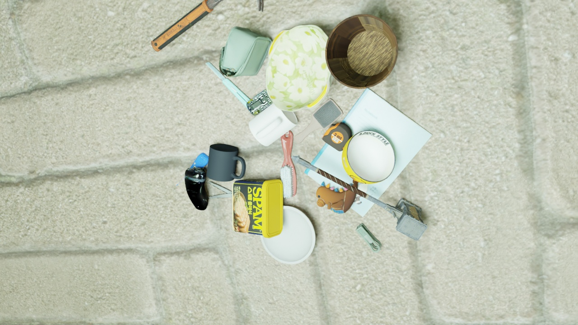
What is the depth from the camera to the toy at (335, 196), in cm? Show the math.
Edges: (316, 193), (354, 201)
Real size parallel to the image plane ≈ 9.3 cm
Size in the image = √((354 − 316)² + (201 − 193)²) = 39 px
Focal length ≈ 410 px
Distance = focal length × real size / size in the image = 410 × 9.3 / 39 = 97.8 cm
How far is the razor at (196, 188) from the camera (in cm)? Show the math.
Edges: (194, 166), (200, 210)
Real size parallel to the image plane ≈ 11.4 cm
Size in the image = √((200 − 194)² + (210 − 166)²) = 44 px
Distance = focal length × real size / size in the image = 410 × 11.4 / 44 = 106.2 cm
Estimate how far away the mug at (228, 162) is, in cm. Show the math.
Edges: (207, 165), (245, 165)
Real size parallel to the image plane ≈ 9.6 cm
Size in the image = 245 − 207 = 38 px
Distance = focal length × real size / size in the image = 410 × 9.6 / 38 = 103.6 cm
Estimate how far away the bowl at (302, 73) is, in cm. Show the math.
Edges: (298, 25), (298, 110)
Real size parallel to the image plane ≈ 18.6 cm
Size in the image = 110 − 25 = 85 px
Distance = focal length × real size / size in the image = 410 × 18.6 / 85 = 89.7 cm
